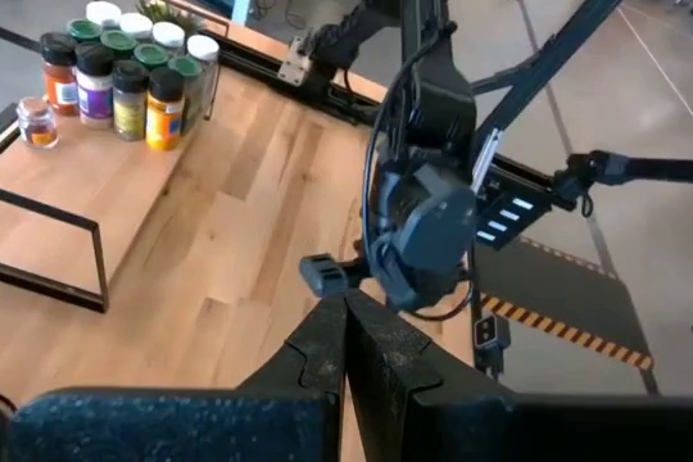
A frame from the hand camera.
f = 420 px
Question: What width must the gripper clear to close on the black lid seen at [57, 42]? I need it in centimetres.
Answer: Around 3.7 centimetres

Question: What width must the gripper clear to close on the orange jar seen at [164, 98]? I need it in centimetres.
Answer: Around 4.5 centimetres

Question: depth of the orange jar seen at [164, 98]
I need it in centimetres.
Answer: Around 53.8 centimetres

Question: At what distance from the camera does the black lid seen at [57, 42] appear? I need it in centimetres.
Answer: Around 51.5 centimetres

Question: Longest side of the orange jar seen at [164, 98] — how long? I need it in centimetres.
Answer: Around 11.3 centimetres

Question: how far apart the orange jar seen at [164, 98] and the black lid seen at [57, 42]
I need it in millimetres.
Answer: Around 145 millimetres

